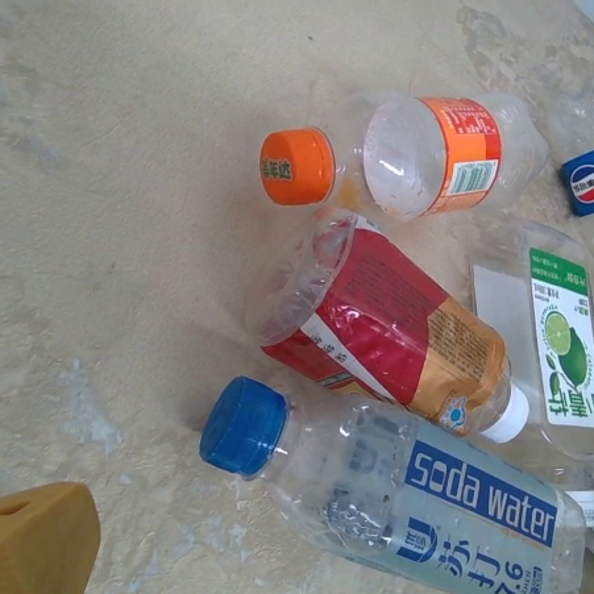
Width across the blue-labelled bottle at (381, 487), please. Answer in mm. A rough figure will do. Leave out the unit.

54

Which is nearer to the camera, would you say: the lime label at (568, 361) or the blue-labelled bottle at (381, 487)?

blue-labelled bottle

